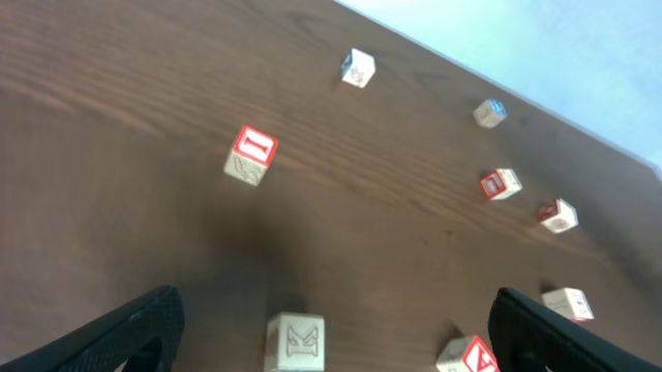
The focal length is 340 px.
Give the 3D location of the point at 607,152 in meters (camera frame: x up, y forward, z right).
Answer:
(0.076, 0.750, 0.620)

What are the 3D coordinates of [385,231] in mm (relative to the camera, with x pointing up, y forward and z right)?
(-44, 323, 50)

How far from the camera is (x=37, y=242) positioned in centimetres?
19.4

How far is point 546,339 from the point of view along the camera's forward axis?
7.1cm

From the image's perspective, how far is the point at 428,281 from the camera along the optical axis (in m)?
0.317

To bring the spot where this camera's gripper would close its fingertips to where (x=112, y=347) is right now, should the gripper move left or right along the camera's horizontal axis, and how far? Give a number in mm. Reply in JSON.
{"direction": "left", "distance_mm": 44}

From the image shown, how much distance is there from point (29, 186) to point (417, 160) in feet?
1.156

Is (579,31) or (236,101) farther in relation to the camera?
(579,31)

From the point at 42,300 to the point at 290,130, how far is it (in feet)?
0.734

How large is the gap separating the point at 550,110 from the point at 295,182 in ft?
2.250

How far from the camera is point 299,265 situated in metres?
0.265

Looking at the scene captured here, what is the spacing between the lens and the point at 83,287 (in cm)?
19.4

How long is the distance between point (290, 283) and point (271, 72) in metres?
0.227

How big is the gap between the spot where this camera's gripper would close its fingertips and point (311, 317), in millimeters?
131

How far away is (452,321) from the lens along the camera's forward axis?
1.005 ft

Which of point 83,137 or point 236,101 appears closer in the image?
point 83,137

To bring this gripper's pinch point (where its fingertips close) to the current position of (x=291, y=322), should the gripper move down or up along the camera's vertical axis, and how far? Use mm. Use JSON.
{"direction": "down", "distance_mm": 51}

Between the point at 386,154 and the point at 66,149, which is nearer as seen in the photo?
the point at 66,149

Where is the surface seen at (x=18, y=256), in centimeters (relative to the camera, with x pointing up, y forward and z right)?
(-4.0, 18.7, -17.7)

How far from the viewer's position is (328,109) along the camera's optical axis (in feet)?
1.236

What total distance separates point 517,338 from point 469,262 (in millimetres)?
294

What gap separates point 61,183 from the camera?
21.5 cm

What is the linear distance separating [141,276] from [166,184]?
0.069m

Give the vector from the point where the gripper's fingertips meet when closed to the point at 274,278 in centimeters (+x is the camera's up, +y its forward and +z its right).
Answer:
(-3.5, 15.4, -4.3)

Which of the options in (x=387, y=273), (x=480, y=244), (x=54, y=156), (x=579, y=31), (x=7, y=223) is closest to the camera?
(x=7, y=223)

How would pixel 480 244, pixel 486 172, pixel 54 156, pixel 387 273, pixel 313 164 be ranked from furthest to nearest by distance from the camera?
pixel 486 172 > pixel 480 244 > pixel 313 164 > pixel 387 273 > pixel 54 156

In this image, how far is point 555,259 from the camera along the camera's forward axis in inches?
17.08
